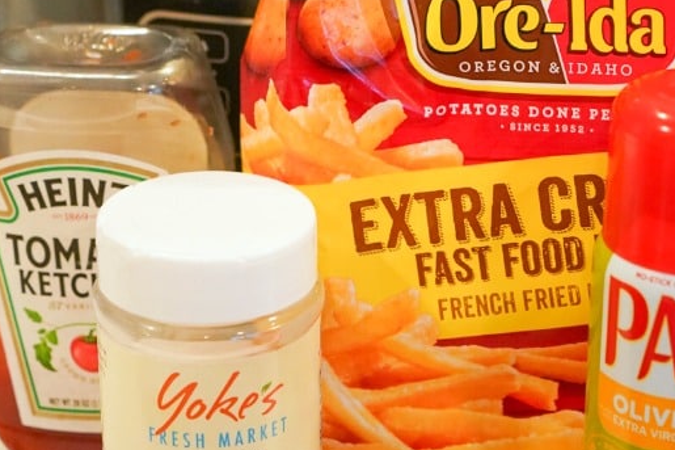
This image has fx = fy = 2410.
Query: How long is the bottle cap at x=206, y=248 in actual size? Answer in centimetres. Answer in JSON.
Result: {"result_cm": 6.4}
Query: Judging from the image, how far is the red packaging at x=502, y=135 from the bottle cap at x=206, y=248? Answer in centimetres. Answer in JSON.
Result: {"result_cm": 10.8}
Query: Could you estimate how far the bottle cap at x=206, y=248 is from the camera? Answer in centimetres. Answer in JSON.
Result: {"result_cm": 69.5}
